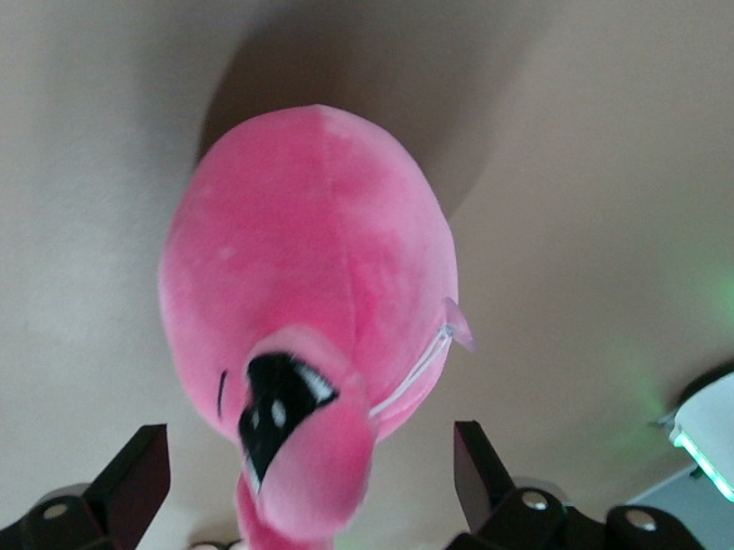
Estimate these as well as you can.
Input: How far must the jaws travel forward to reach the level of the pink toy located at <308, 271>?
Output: Still 0.9 centimeters.
